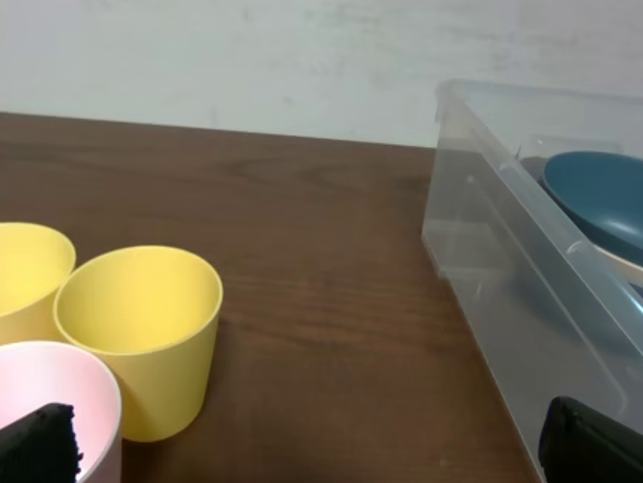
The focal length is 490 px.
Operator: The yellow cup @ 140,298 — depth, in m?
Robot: 0.274 meters.
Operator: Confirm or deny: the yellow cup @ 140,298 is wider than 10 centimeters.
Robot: No.
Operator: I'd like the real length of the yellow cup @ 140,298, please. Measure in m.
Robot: 0.095 meters.
